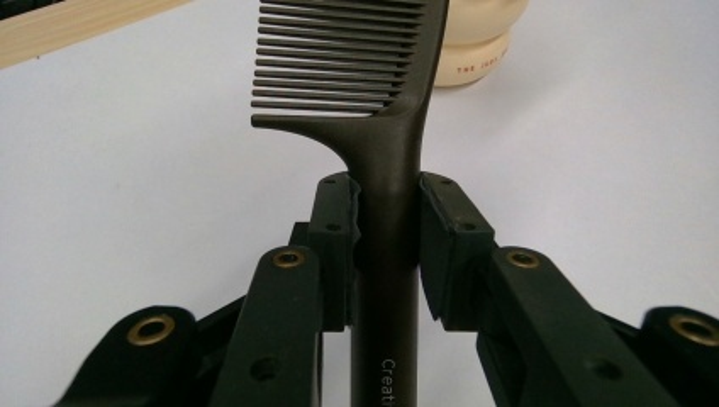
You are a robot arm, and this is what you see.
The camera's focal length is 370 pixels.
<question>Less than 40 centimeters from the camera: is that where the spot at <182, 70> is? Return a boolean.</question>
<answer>True</answer>
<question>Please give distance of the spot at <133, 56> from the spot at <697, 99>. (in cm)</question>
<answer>39.8</answer>
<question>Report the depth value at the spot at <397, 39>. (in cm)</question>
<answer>9.7</answer>
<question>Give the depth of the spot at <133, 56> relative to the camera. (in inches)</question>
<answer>9.9</answer>
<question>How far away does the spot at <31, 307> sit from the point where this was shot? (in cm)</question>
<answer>16.3</answer>
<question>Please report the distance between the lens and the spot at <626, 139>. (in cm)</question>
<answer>23.7</answer>
